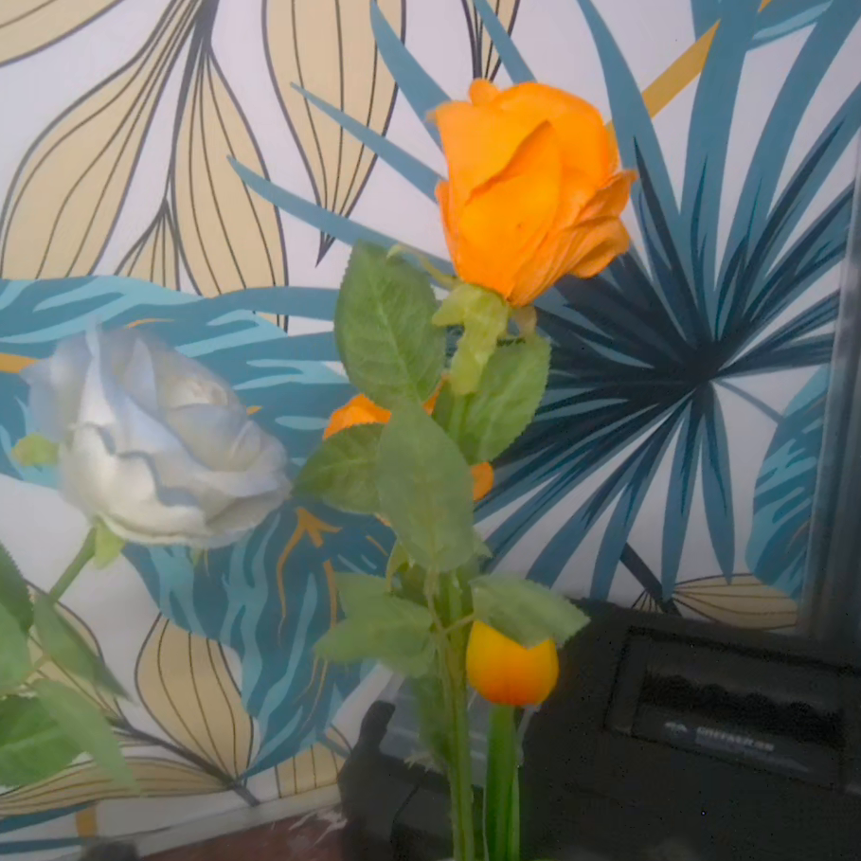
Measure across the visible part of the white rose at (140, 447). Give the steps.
Real size ≈ 5.4 cm
Edges: (76, 506), (218, 378)
Apparent size = √((218 − 76)² + (506 − 378)²) = 191 px
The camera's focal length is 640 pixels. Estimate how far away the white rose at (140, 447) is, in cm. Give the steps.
Depth = focal length × real size / apparent size = 640 × 5.4 / 191 = 18.1 cm
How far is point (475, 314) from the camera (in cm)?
22.1
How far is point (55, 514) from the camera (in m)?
0.454
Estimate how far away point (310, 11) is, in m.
0.337
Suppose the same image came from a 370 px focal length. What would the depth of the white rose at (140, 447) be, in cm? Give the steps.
Depth = focal length × real size / apparent size = 370 × 5.4 / 191 = 10.5 cm
